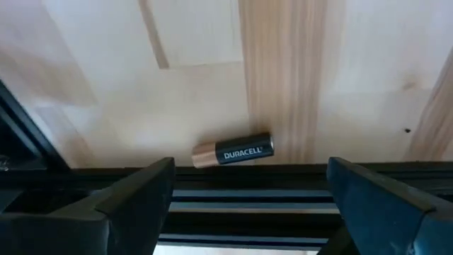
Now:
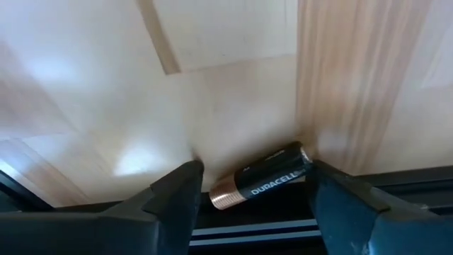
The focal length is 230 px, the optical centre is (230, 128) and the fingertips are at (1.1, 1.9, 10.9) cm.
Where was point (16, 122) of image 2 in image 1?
[60, 95]
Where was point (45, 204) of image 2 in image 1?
[65, 165]
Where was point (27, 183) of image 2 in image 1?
[58, 145]
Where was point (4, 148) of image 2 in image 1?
[48, 113]
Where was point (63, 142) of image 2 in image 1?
[89, 115]
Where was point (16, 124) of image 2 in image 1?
[60, 96]
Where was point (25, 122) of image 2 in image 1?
[66, 95]
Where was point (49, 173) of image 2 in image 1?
[74, 140]
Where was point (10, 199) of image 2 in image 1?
[42, 157]
